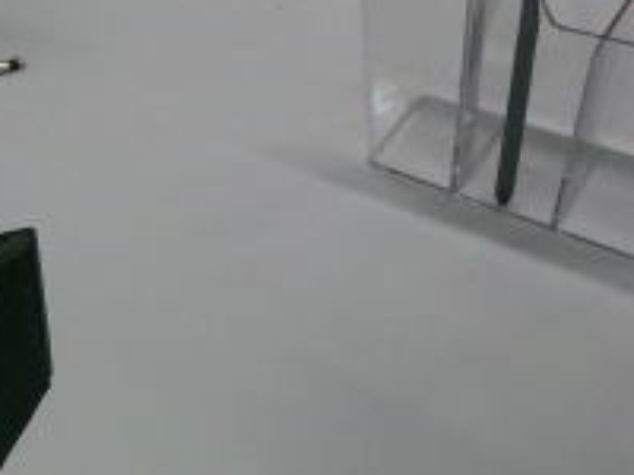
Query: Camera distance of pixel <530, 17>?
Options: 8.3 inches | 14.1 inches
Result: 8.3 inches
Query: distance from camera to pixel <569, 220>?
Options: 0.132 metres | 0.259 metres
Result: 0.259 metres
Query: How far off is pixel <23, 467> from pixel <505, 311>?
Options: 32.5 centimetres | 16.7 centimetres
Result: 16.7 centimetres
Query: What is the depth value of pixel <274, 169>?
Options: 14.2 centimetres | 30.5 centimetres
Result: 30.5 centimetres
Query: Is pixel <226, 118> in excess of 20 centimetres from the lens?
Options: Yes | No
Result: Yes
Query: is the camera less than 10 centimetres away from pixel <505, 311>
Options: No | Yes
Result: No
